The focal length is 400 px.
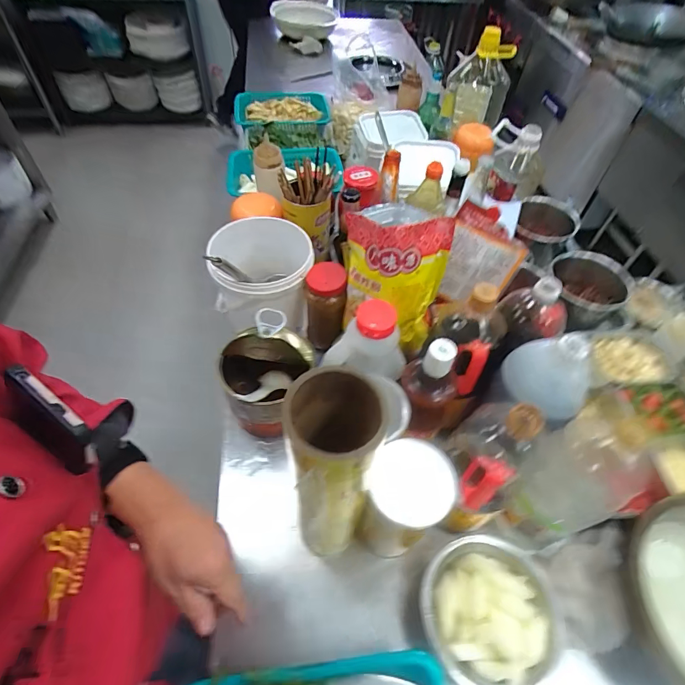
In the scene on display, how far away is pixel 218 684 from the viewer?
1.422ft

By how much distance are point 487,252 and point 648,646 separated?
1.963ft

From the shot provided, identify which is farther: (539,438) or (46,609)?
(539,438)

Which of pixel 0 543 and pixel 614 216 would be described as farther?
pixel 614 216

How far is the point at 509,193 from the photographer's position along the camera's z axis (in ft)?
3.346

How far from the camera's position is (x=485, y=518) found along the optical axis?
584 mm

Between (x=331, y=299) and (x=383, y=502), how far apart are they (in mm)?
364

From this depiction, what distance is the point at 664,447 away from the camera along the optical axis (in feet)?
2.243

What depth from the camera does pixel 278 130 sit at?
1191 mm

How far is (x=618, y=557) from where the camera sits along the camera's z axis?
1.859 feet

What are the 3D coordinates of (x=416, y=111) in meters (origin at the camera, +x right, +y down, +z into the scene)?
(0.218, -0.683, 1.190)

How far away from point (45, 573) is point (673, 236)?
2.493 metres

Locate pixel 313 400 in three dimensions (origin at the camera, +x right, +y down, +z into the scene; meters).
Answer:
(-0.027, 0.055, 0.376)

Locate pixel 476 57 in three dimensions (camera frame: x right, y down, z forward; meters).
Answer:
(0.360, -0.766, 1.081)

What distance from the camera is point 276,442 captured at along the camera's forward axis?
2.272 feet

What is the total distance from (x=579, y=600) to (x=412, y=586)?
0.743ft

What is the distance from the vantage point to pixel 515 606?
52.0cm

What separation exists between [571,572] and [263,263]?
78.6 centimetres

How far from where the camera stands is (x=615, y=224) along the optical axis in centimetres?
224.0

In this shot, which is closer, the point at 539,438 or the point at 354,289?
the point at 539,438

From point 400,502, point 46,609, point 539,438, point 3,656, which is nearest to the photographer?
point 3,656

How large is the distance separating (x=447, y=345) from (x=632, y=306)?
69.9 cm

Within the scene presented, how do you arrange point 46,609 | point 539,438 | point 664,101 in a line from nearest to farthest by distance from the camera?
point 46,609 → point 539,438 → point 664,101
